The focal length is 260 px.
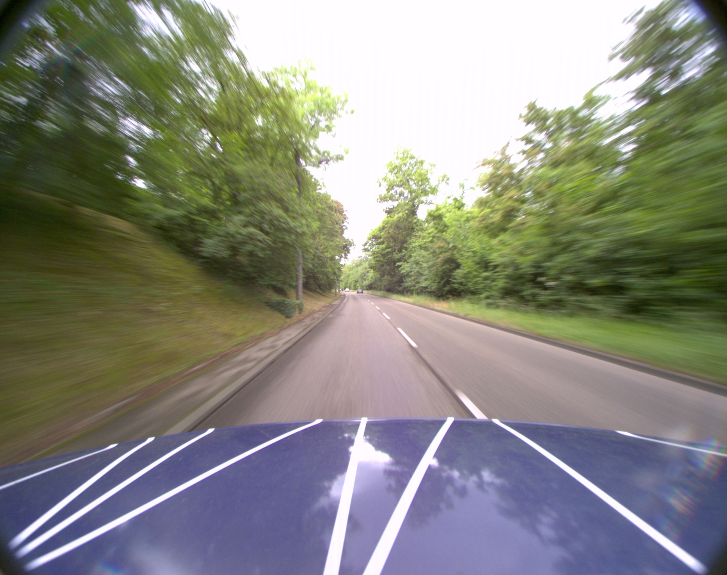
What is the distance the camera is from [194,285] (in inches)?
349

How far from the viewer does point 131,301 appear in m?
5.83

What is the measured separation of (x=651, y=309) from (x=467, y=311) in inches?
273

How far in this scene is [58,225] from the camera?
6562mm

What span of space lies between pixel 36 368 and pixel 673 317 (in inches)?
432

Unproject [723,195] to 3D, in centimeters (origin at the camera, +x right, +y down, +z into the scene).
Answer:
(745, -196, 530)

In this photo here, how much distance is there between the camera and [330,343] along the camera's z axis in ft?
26.1

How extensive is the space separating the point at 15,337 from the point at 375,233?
37848 millimetres

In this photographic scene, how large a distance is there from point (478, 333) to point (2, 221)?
12.4 m

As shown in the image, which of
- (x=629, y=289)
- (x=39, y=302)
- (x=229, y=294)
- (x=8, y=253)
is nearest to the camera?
(x=39, y=302)

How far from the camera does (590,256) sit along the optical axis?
6641 millimetres

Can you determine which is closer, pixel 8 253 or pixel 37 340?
pixel 37 340

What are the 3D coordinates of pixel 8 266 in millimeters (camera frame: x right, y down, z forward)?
(-6335, -419, 4539)

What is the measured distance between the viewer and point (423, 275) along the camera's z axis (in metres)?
23.5

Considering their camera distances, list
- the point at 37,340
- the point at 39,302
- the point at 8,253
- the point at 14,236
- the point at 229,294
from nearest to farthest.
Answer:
the point at 37,340, the point at 39,302, the point at 8,253, the point at 14,236, the point at 229,294

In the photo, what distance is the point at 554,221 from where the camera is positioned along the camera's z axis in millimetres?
9791

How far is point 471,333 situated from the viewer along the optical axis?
902cm

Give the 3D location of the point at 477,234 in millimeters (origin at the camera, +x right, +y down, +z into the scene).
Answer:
(6488, -3198, 14745)

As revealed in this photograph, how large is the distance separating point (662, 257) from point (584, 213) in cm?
329

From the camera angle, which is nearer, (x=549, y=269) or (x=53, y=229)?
(x=53, y=229)

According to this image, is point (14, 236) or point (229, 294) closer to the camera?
point (14, 236)

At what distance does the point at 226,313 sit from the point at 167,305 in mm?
2096

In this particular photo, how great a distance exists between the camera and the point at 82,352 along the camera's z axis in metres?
3.94
